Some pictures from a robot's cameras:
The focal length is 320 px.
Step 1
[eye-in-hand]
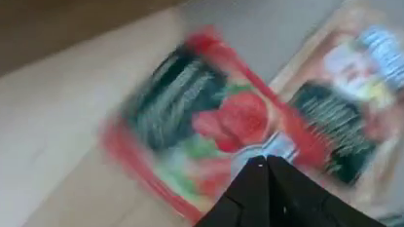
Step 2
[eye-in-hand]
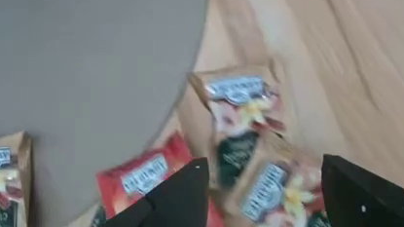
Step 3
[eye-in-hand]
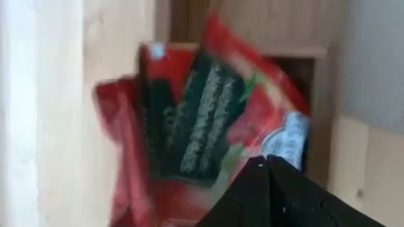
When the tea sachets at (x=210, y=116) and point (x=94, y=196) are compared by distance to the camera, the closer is the tea sachets at (x=210, y=116).
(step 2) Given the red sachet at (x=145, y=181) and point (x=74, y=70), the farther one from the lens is point (x=74, y=70).
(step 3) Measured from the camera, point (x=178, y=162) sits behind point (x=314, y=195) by 1.9 inches.
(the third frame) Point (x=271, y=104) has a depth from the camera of 4.5 inches.
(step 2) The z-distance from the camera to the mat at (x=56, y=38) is 9.6 inches.
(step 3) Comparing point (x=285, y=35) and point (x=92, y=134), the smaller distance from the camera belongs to point (x=285, y=35).
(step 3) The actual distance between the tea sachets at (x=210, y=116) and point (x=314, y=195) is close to 2.2 inches.
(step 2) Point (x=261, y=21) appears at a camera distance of 8.2 inches.
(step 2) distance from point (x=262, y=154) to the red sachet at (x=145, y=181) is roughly 2.7 inches
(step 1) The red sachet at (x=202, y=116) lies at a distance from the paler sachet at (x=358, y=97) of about 2.8 inches.
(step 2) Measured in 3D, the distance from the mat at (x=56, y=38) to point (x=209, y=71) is 4.8 inches.
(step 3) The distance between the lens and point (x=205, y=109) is 4.7 inches.
